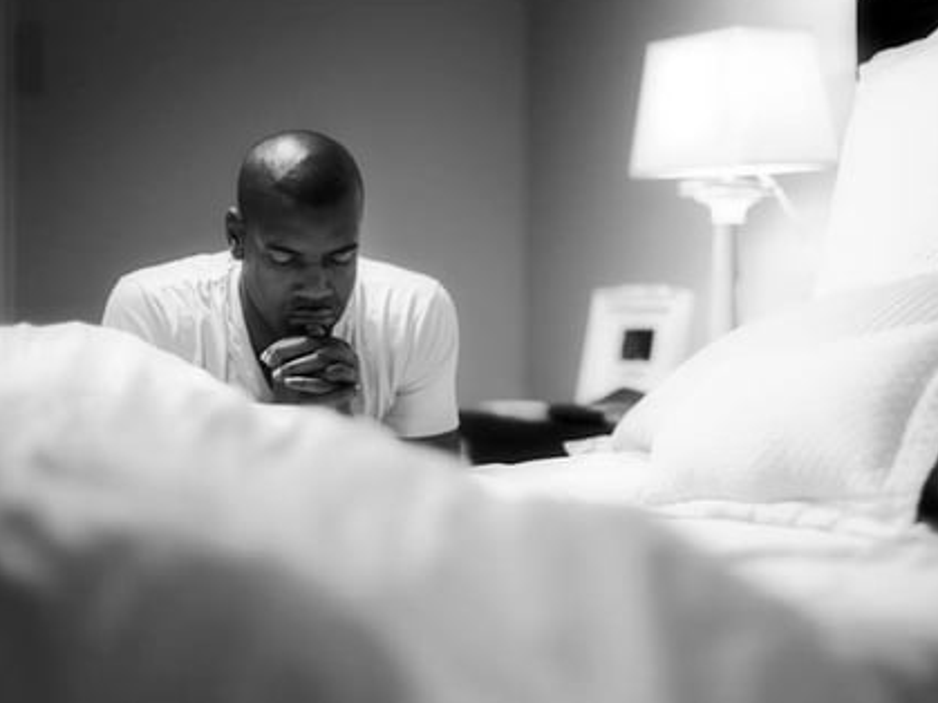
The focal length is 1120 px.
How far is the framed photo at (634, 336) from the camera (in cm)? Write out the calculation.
Endpoints: (581, 345), (690, 345)
Real span ~ 23.4 cm
Span in the image = 690 - 581 = 109 px
Depth = focal length * real span / span in the image = 1120 * 23.4 / 109 = 240.4 cm
